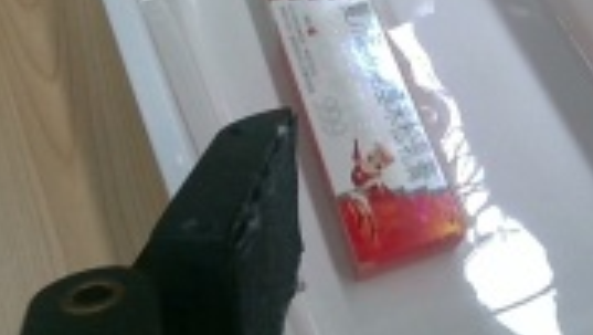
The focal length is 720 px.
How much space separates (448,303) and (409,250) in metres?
0.032

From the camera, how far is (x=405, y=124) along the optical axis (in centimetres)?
26.7

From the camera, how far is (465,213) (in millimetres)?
277

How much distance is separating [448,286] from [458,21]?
0.117 m

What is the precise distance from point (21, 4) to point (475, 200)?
0.218 metres

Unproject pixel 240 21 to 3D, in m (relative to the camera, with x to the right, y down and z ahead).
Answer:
(-0.023, -0.064, 0.318)

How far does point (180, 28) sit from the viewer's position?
1.040 ft

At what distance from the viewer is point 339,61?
27.9 centimetres

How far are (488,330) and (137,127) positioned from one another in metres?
0.162

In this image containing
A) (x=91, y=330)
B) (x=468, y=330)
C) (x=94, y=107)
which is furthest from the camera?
(x=94, y=107)

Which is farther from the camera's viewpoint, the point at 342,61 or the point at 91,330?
the point at 342,61

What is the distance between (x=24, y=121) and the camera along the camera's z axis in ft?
1.032

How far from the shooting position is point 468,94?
29.5 cm

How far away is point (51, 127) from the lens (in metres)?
0.312

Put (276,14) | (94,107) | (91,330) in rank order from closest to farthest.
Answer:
(91,330) < (276,14) < (94,107)

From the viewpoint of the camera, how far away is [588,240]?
0.268 metres

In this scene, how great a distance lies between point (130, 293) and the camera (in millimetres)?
73

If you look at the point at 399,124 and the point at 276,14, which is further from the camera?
the point at 276,14

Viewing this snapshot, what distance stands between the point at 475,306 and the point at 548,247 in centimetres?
3.7

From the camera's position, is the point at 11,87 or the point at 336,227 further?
the point at 11,87

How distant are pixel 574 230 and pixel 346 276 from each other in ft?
0.297

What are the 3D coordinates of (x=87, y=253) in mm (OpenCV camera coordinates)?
(-78, 32, 290)

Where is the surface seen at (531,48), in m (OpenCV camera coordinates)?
(0.102, -0.052, 0.300)
